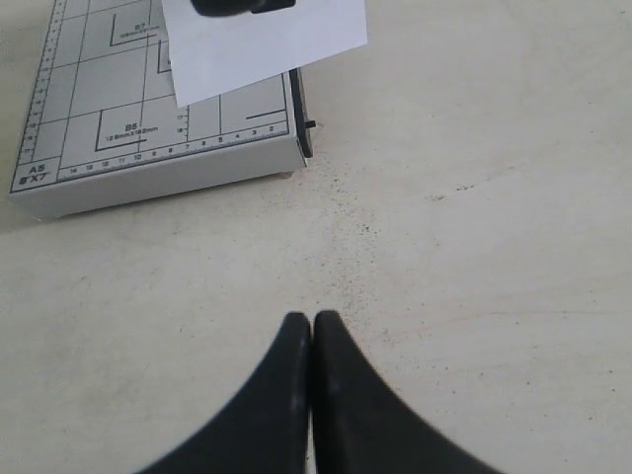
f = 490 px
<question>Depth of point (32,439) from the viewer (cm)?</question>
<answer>25.9cm</answer>
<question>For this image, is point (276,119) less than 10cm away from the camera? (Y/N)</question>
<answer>N</answer>
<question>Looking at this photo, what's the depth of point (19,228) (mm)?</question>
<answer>329mm</answer>
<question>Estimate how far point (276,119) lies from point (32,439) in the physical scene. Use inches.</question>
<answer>8.5in</answer>
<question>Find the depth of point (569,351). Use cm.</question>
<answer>22.6cm</answer>
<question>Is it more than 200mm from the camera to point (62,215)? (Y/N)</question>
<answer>Y</answer>
